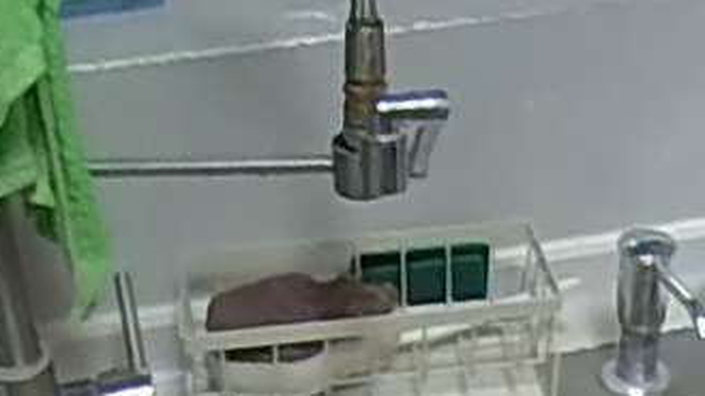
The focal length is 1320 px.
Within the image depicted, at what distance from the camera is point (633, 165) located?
102.5 cm

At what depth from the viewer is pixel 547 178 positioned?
1037 millimetres

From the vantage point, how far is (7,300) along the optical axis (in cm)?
73.1

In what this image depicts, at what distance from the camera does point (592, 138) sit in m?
0.995

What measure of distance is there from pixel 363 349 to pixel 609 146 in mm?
302

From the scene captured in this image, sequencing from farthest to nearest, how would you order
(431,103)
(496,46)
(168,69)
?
(496,46) → (168,69) → (431,103)

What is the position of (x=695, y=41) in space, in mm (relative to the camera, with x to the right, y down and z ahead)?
(237, -108, 903)

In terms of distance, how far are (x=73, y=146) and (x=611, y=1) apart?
14.81 inches

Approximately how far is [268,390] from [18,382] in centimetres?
14.9

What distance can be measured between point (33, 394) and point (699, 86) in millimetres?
509

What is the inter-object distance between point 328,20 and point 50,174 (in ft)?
0.756

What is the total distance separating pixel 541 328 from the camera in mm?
860

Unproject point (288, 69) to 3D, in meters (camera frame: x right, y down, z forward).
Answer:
(-0.040, -0.079, 0.818)

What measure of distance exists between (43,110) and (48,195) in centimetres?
4.5

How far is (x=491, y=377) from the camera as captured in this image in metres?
0.854

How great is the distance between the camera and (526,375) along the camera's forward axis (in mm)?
857

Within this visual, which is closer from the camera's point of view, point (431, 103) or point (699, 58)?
point (431, 103)

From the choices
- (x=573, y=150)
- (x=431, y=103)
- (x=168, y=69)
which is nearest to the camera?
(x=431, y=103)

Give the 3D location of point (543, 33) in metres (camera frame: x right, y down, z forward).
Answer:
(0.127, -0.110, 0.875)

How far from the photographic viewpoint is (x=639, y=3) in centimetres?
86.0

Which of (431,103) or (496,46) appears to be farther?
(496,46)

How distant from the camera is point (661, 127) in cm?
98.7
